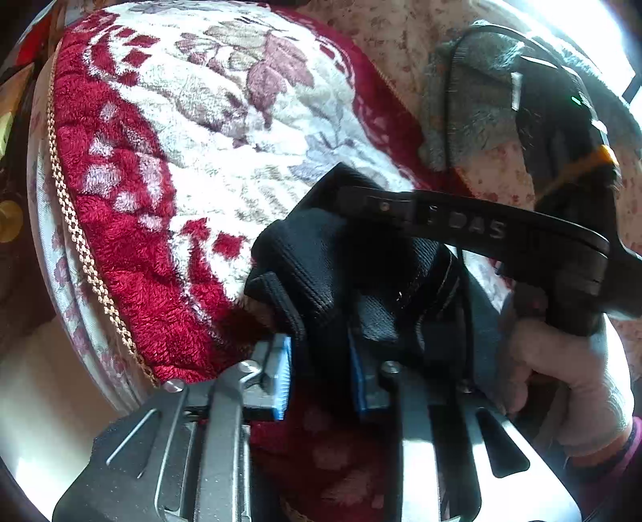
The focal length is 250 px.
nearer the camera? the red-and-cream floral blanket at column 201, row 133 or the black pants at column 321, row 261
The black pants
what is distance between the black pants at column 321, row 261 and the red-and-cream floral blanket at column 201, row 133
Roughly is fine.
17 cm
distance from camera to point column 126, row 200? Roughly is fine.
13 cm
